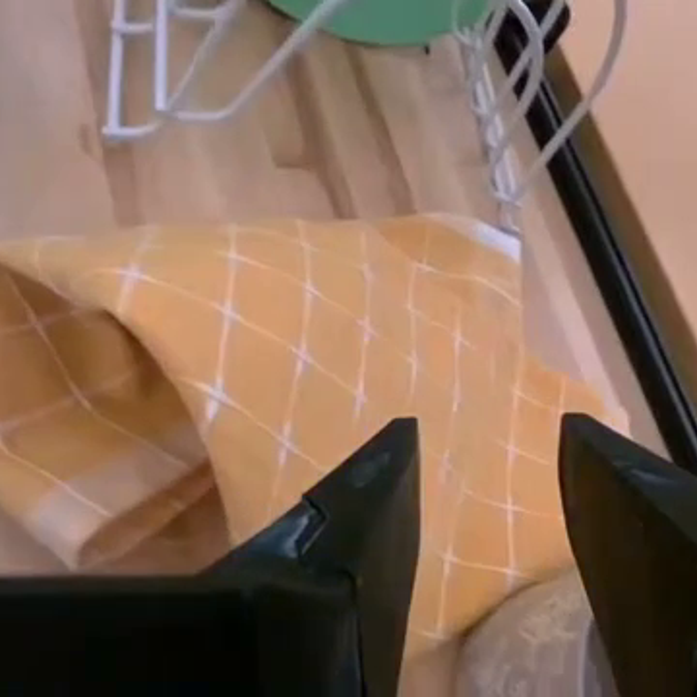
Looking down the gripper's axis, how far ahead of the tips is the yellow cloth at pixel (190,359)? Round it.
About 4 in

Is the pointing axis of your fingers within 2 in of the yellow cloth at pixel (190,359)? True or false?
False

